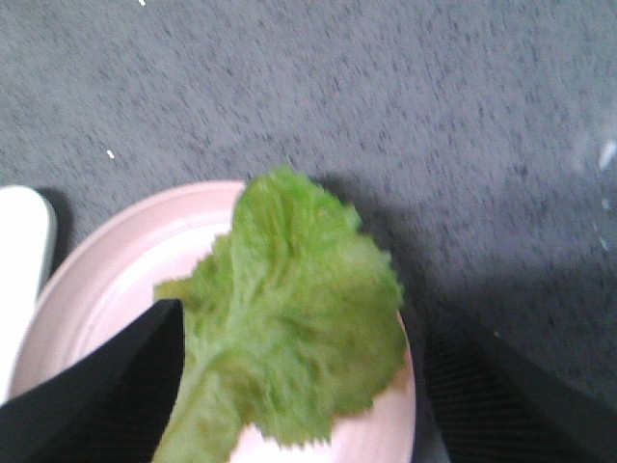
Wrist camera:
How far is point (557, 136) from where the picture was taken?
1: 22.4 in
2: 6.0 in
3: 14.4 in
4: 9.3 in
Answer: 4
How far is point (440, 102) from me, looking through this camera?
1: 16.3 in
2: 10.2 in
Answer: 2
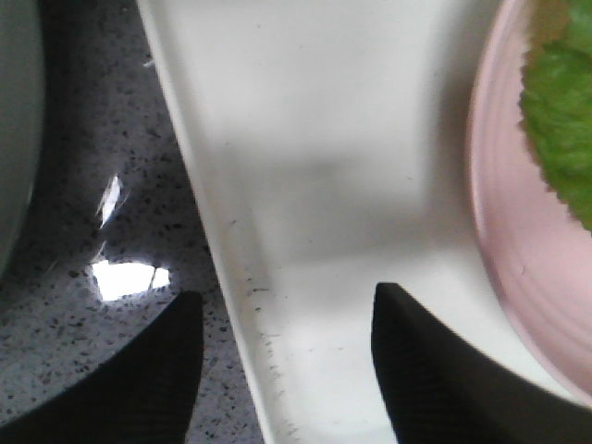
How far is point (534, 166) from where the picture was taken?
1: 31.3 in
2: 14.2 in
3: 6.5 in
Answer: 3
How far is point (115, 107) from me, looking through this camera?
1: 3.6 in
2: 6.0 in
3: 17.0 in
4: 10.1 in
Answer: 2
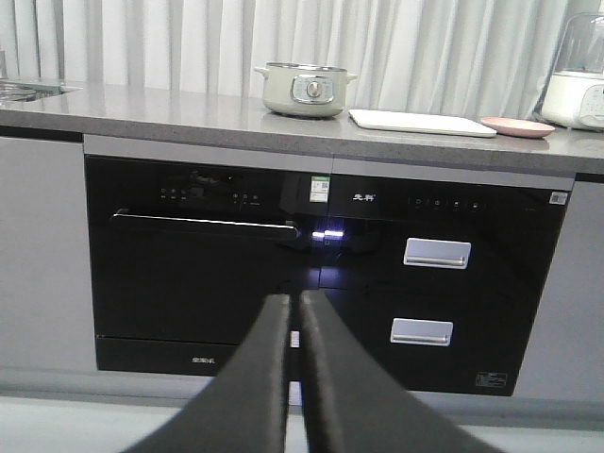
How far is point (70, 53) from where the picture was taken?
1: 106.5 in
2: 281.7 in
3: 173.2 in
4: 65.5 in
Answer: 4
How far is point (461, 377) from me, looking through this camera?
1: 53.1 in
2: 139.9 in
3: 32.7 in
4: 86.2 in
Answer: 1
